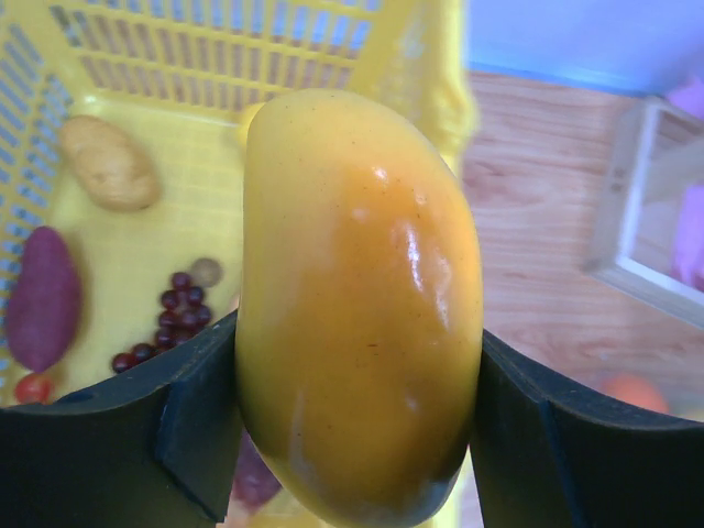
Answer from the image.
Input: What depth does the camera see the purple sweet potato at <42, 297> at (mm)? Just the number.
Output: 326
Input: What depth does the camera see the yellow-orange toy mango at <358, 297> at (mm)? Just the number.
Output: 92
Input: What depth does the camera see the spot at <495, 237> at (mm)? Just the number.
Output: 488
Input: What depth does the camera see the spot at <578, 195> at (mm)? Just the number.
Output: 527
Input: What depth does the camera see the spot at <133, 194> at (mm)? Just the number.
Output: 364
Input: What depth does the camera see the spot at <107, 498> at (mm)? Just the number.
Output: 62
